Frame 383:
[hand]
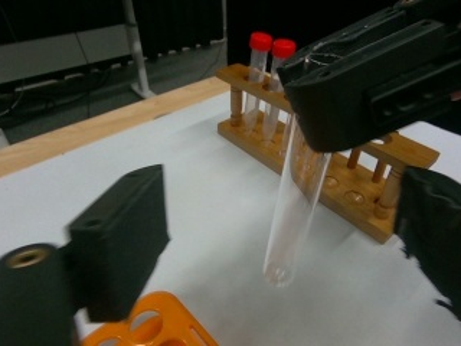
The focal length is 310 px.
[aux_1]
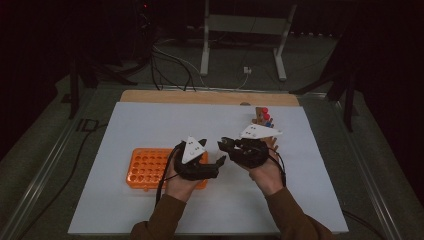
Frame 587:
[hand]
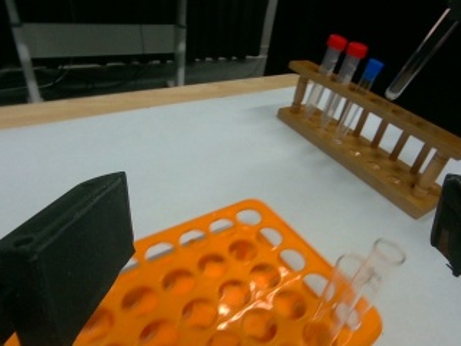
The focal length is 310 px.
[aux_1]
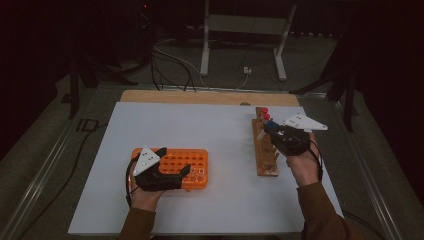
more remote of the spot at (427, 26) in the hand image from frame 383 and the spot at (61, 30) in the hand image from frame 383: The spot at (61, 30) in the hand image from frame 383.
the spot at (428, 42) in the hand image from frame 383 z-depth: 70 mm.
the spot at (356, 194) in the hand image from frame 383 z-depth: 300 mm.
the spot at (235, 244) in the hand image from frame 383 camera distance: 274 mm.
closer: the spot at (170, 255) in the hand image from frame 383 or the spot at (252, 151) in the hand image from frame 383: The spot at (170, 255) in the hand image from frame 383.
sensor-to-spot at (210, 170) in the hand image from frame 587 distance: 343 mm.
